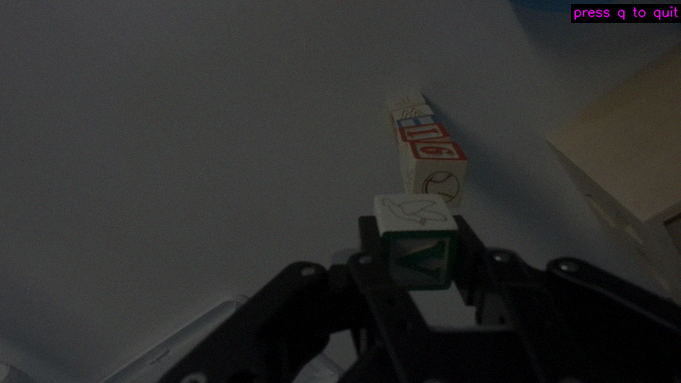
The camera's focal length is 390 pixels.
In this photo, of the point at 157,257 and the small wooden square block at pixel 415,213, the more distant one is the point at 157,257.
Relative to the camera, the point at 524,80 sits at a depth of 34.2 centimetres.
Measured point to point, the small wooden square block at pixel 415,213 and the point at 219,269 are 34.6 centimetres apart.
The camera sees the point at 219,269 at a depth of 45.2 centimetres.
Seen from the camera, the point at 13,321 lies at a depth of 49.7 centimetres.
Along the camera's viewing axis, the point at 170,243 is 43.3 centimetres out.
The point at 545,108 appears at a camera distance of 35.5 centimetres.
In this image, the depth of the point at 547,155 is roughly 37.9 centimetres.
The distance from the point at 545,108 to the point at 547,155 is 4.8 centimetres.
